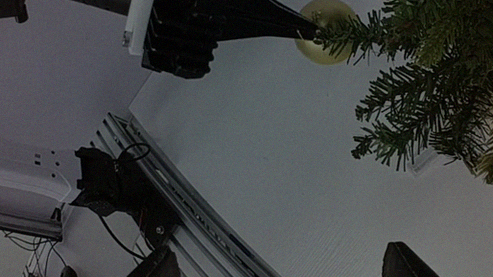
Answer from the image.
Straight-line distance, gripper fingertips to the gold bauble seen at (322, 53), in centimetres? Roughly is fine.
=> 17 cm, roughly.
